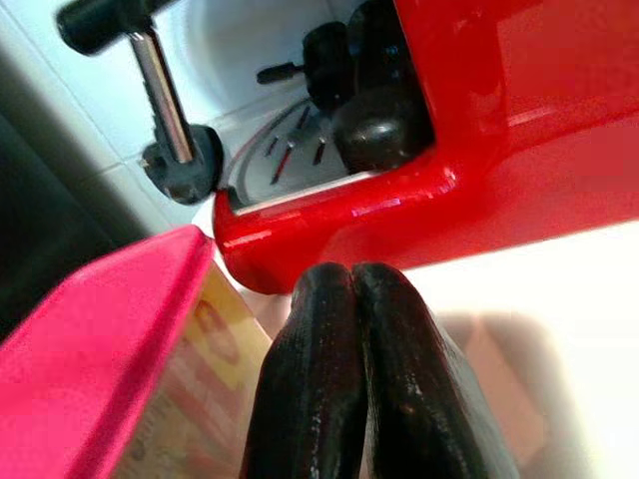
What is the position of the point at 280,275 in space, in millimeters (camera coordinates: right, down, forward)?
(-17, 20, 195)

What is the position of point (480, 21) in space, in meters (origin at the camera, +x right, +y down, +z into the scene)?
(0.046, -0.060, 0.112)

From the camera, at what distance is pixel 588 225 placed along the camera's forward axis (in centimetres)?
14.5

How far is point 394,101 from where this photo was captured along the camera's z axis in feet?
0.507

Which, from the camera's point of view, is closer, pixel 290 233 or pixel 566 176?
pixel 566 176

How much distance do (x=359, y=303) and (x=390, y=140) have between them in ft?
0.300

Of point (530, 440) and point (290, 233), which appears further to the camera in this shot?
point (290, 233)

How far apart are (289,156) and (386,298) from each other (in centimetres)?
18.0

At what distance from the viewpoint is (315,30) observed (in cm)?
32.5

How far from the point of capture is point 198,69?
37.4 centimetres

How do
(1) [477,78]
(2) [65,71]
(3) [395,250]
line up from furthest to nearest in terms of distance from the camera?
(2) [65,71], (3) [395,250], (1) [477,78]

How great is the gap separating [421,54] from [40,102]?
0.451 metres

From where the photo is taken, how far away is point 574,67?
111 mm

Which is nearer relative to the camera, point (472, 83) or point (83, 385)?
point (83, 385)

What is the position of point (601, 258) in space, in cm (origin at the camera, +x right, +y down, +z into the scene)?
(10.1, 0.9, 14.0)

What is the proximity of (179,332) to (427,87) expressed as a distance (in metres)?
0.106

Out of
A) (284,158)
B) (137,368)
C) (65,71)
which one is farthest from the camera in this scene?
(65,71)

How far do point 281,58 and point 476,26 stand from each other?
0.881ft

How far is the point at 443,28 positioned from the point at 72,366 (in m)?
0.139

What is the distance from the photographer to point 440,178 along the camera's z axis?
147 millimetres

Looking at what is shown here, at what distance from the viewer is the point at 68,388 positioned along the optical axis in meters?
0.099

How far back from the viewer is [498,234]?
15.5 centimetres

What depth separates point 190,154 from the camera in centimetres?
22.3
